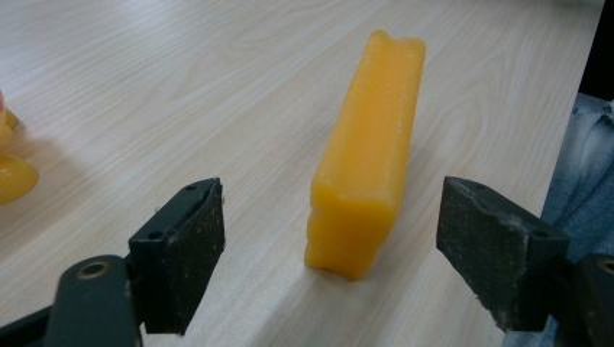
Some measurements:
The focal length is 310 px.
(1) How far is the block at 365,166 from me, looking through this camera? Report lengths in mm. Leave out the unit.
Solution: 121
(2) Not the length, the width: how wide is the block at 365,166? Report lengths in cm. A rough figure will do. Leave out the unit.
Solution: 3
